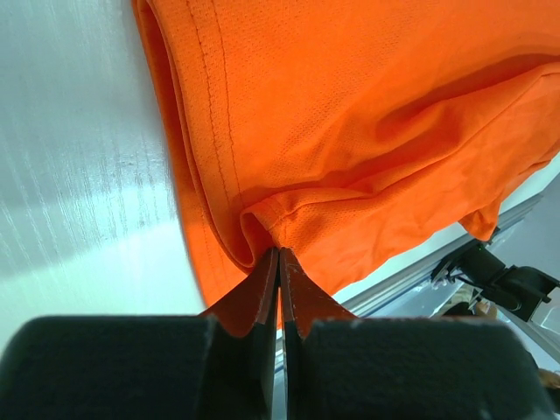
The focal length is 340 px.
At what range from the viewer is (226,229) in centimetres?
16.9

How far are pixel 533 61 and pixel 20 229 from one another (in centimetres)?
32.6

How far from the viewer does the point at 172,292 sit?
0.20 meters

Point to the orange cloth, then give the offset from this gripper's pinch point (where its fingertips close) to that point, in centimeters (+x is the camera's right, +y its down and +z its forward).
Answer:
(350, 131), offset (4.9, -5.2, 4.2)

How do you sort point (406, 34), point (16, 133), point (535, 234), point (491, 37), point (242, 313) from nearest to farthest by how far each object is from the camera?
point (242, 313), point (16, 133), point (406, 34), point (491, 37), point (535, 234)

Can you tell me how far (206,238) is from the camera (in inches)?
7.05

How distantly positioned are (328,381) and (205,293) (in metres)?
0.18

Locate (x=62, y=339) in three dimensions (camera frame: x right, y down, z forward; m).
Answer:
(-0.020, 0.015, 0.035)

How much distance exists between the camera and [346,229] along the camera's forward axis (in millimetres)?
252

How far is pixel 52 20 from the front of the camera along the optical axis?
9.3cm

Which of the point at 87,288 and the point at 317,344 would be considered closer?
the point at 317,344

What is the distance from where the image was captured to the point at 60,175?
121mm

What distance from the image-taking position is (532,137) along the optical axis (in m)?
0.36

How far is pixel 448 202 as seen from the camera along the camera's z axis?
0.34 metres

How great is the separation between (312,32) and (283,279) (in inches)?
3.59

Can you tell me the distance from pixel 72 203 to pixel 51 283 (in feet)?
0.14

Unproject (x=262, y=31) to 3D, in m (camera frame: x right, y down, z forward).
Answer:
(0.000, -0.055, 0.121)

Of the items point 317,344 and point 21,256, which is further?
point 21,256
